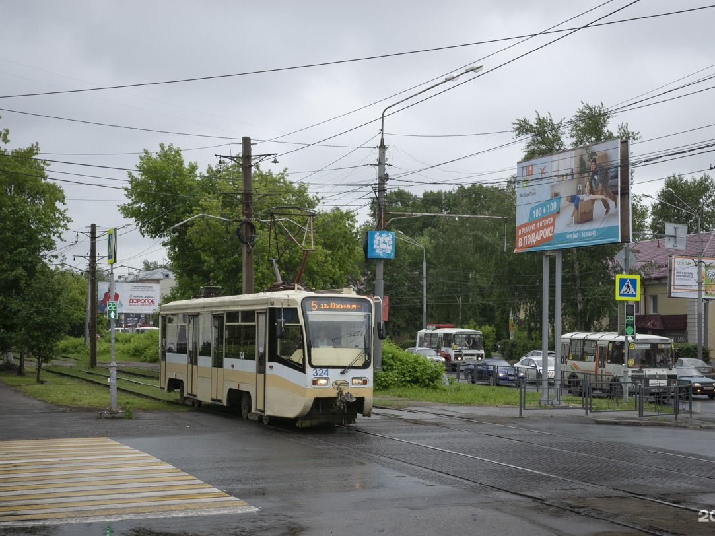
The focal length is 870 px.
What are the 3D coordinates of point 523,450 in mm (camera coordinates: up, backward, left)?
(-3443, -16500, -3138)

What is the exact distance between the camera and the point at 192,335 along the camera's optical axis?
24.7 metres

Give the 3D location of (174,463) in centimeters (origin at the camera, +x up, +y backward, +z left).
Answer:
(-316, -1413, 296)

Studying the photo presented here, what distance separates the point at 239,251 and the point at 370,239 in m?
19.5

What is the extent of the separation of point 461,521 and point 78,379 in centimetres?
3289

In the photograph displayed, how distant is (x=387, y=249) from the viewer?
99.6ft

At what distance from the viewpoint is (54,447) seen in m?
15.7

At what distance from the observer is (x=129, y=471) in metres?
13.0

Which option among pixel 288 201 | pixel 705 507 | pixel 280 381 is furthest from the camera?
pixel 288 201

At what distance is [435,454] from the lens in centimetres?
1569

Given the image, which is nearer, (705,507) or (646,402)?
(705,507)

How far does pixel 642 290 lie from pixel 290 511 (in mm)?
60801

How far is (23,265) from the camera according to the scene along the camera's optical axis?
4320 centimetres

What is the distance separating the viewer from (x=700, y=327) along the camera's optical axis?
5060 centimetres

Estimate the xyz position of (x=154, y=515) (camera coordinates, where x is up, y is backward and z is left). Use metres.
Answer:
(-2.82, -9.97, 2.32)

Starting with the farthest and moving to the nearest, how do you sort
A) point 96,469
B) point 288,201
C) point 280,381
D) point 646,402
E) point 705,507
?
point 288,201, point 646,402, point 280,381, point 96,469, point 705,507

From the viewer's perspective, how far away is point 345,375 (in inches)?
749

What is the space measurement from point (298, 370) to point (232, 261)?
29815 mm

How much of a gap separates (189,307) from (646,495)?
631 inches

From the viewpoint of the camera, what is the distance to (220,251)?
1919 inches

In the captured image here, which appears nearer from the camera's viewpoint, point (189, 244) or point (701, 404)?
point (701, 404)

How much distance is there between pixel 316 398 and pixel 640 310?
53587 mm

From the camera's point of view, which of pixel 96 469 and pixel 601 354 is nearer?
pixel 96 469
